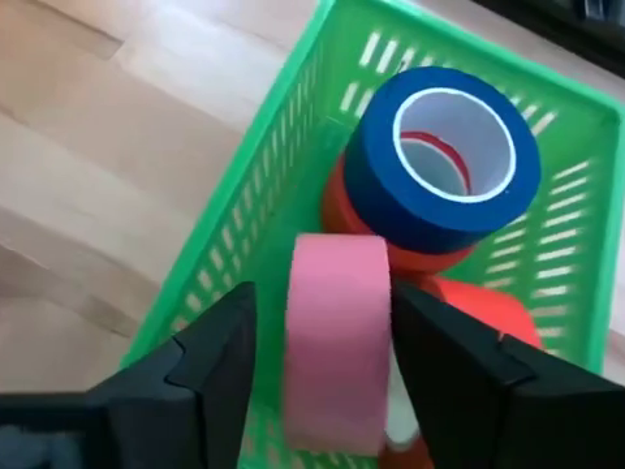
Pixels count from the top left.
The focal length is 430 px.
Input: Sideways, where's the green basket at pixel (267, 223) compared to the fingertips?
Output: Left by 2.0 centimeters.
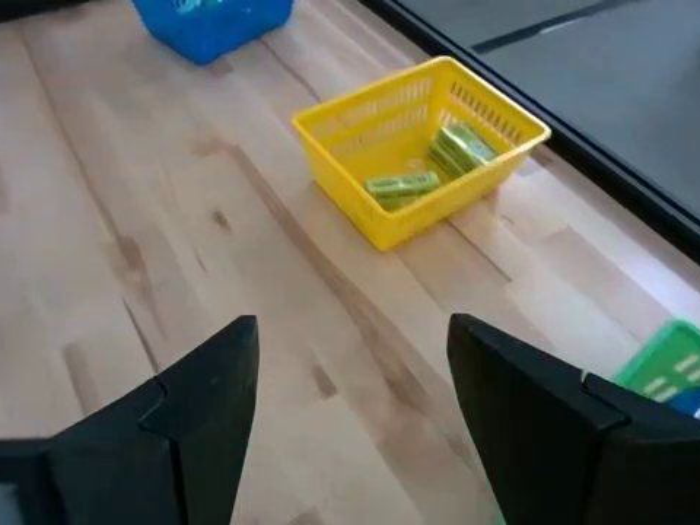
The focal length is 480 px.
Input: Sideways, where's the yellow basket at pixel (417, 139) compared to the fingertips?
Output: Right by 7.2 centimeters.
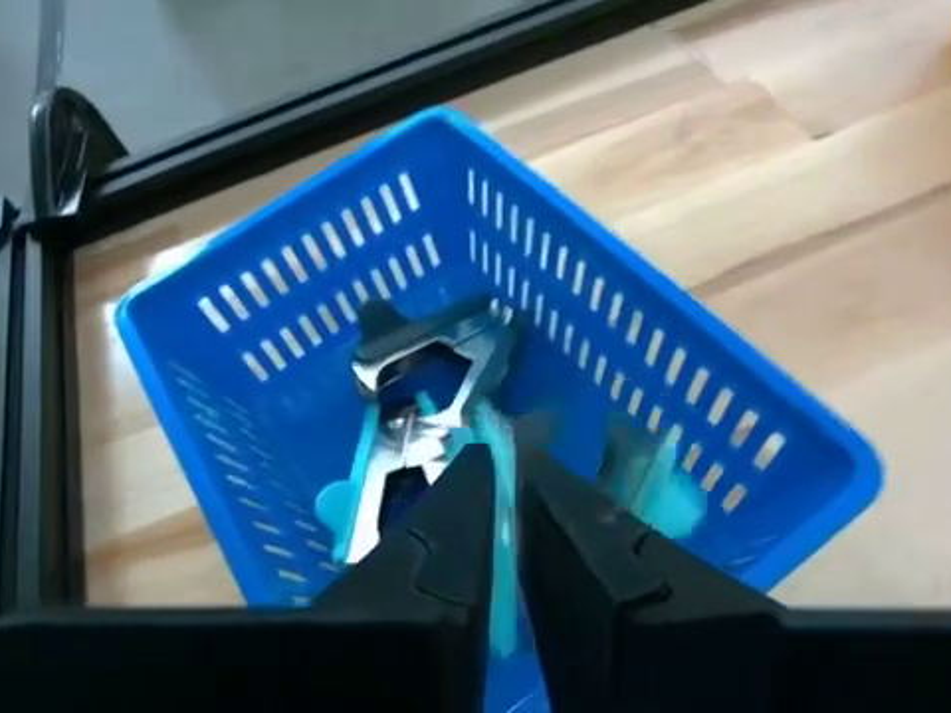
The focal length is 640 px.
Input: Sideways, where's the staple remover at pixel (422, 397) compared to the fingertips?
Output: Left by 1.6 centimeters.
